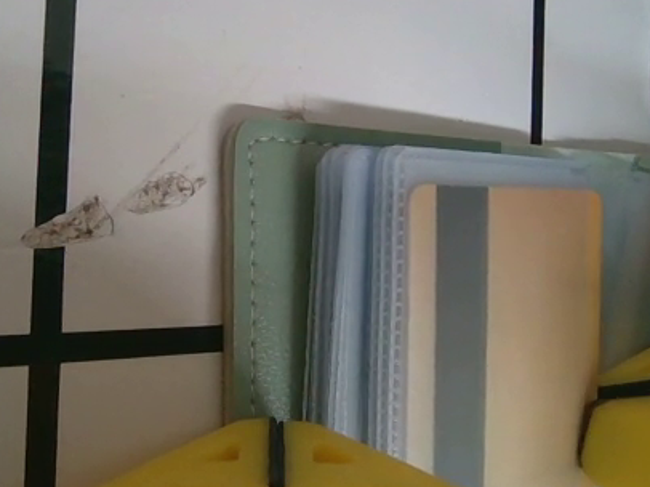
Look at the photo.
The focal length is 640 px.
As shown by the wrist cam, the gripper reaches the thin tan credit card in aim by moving up.
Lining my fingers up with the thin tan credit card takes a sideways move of 4 centimetres to the right.
